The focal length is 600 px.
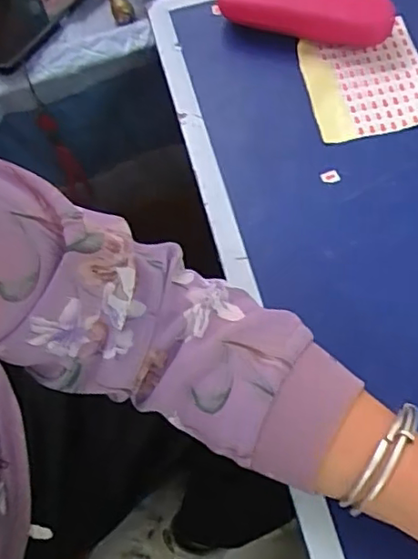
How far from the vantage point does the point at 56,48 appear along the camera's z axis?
579mm

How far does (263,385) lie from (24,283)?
13.7cm

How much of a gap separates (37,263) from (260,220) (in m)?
0.205

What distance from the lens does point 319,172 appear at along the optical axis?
0.466m

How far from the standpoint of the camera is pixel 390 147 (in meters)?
0.470

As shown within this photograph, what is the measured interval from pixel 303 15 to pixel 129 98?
24.3 centimetres

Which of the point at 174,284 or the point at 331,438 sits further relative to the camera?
the point at 174,284

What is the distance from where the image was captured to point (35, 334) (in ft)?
1.045

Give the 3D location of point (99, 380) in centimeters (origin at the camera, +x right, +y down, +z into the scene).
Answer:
(-6.3, 5.8, 35.1)

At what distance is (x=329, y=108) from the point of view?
0.487 meters

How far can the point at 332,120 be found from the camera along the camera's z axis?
480mm

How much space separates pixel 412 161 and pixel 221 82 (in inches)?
6.86

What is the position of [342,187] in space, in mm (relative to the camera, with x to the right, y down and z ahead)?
(104, -72, 462)

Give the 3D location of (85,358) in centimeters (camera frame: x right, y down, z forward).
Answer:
(-7.1, 4.6, 35.2)

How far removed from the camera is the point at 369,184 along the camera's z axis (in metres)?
0.458

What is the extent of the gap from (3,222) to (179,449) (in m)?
0.362

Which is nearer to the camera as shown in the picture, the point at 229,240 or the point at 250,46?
the point at 229,240

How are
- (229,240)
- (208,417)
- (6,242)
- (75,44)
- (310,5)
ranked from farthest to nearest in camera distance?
(75,44), (310,5), (229,240), (208,417), (6,242)

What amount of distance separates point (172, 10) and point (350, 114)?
0.192m

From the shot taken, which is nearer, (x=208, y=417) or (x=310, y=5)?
(x=208, y=417)

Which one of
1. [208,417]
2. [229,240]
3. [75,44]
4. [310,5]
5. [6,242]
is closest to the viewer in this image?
[6,242]

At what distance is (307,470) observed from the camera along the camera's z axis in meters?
0.329

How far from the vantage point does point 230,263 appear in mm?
443
